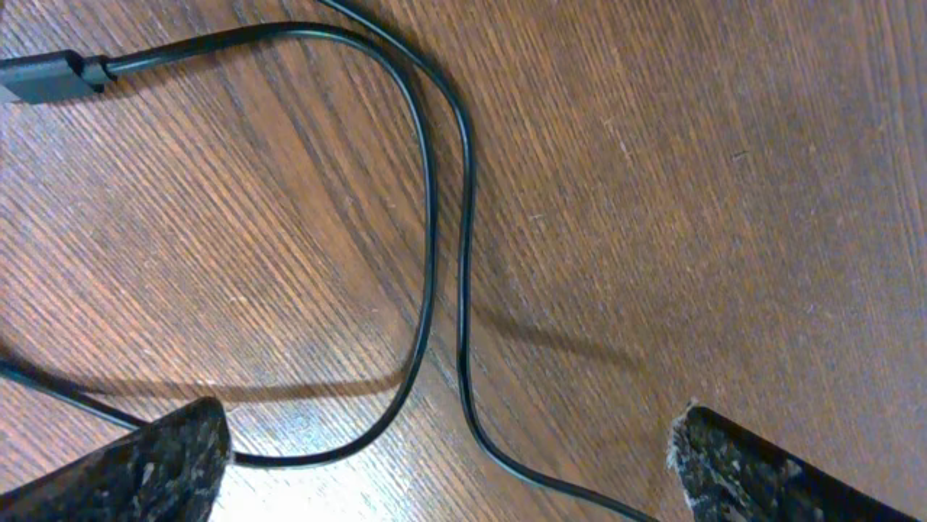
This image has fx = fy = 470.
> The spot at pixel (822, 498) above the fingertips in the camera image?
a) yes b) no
b) no
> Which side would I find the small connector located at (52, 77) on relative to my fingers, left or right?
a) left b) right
a) left
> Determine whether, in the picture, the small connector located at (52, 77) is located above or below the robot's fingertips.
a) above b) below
a) above
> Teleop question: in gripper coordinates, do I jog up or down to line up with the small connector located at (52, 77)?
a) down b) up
b) up
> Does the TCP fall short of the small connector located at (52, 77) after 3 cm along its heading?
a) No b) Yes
b) Yes
